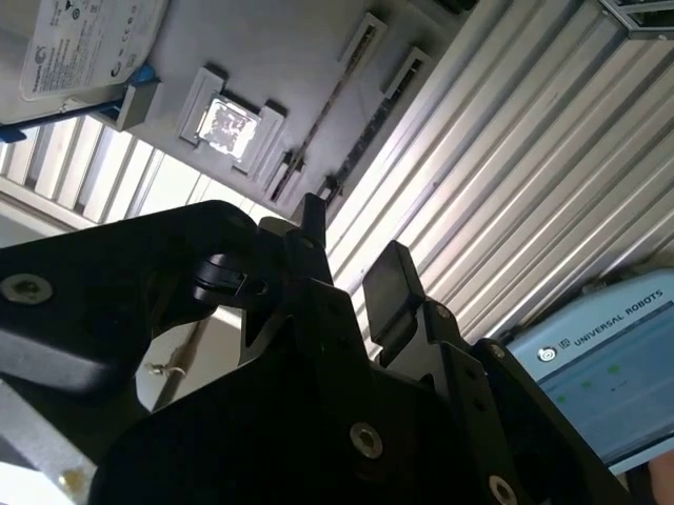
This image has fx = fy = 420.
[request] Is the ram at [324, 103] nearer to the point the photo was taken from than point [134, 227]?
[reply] No
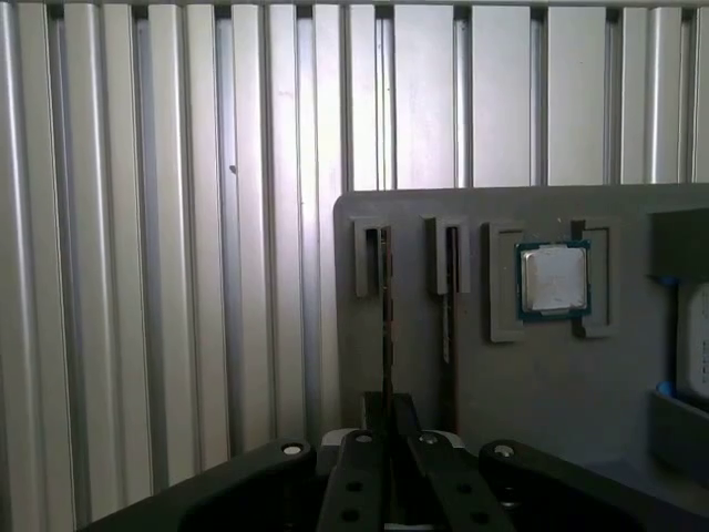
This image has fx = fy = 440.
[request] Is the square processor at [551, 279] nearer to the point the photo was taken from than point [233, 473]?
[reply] No
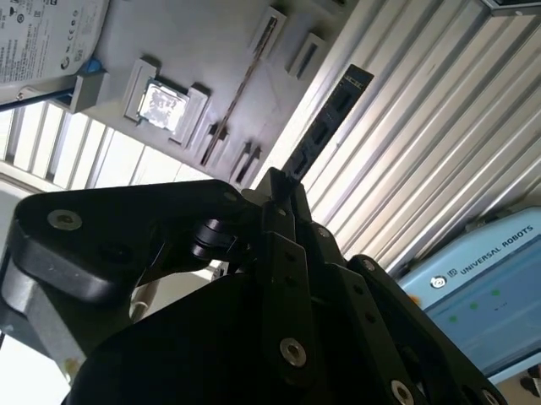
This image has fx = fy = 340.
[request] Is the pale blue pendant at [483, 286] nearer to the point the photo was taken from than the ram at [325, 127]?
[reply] No
